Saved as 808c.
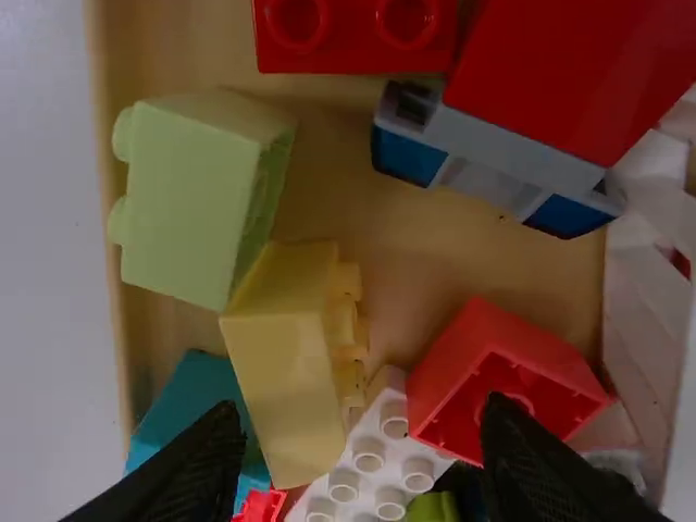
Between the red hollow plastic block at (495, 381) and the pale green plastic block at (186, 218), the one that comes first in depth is the pale green plastic block.
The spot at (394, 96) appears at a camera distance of 8.0 cm.
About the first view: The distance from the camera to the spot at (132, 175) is 6.9 cm.
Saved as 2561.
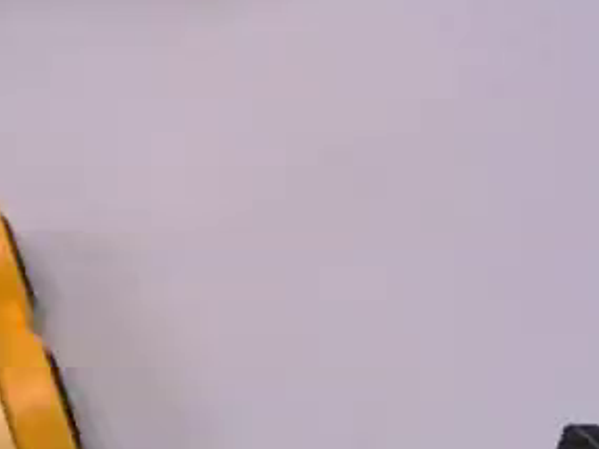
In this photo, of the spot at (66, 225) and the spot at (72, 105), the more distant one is the spot at (72, 105).
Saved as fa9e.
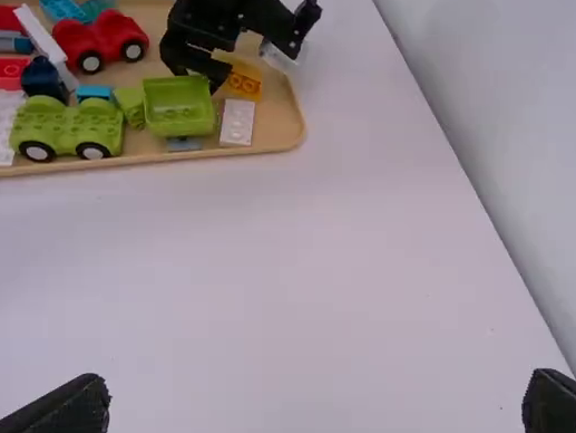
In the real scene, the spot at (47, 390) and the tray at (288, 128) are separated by 33.6 cm, point to point.
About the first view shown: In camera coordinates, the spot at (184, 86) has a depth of 8.9 cm.
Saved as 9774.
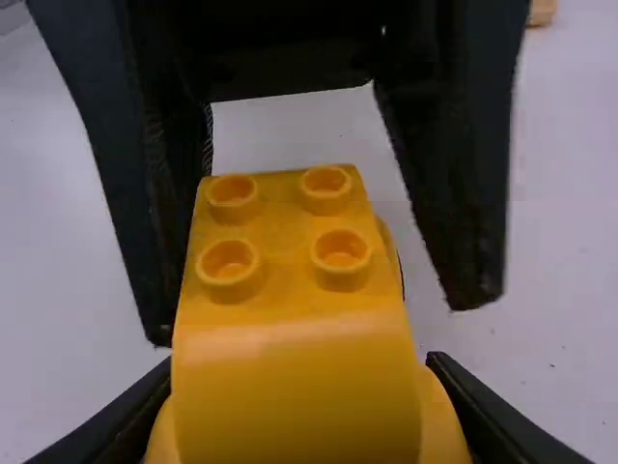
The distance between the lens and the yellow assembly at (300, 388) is 5.1 cm.
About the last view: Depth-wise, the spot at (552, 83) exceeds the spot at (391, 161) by 6.7 cm.
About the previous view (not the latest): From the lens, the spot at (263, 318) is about 37.6 cm away.
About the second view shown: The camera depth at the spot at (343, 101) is 29.5 cm.
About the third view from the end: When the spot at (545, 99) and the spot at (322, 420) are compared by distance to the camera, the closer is the spot at (322, 420).
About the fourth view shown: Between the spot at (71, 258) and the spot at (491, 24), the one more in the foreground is the spot at (491, 24).
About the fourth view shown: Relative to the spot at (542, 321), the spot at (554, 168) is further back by 6.1 cm.
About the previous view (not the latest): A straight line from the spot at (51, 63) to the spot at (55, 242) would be 19.0 cm long.
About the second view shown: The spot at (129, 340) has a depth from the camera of 22.4 cm.
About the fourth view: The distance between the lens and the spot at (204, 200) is 7.4 cm.
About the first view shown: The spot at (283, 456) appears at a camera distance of 9.4 cm.
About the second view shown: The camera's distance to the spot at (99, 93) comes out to 29.4 cm.
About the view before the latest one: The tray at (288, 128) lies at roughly 49.9 cm from the camera.
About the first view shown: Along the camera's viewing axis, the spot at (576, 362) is 9.9 cm out.
